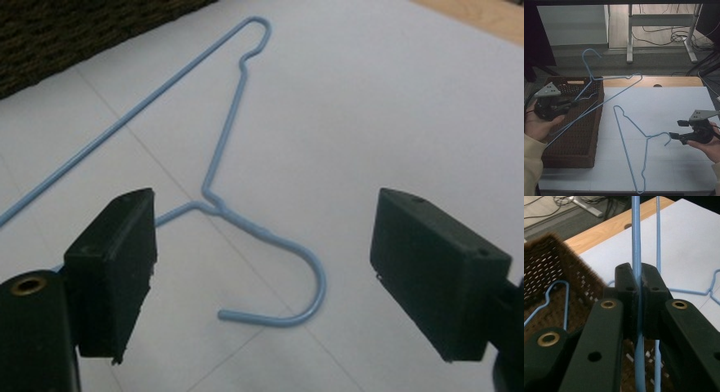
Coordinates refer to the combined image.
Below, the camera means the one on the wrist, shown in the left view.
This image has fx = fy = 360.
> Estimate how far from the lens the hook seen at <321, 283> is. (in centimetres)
~19.8 cm
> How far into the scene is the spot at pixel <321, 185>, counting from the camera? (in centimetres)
~23.9 cm
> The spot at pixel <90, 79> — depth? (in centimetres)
~30.9 cm
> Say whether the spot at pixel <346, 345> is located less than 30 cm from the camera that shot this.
yes
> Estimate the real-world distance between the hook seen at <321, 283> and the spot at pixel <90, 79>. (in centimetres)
~26.7 cm
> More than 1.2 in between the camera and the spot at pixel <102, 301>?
yes
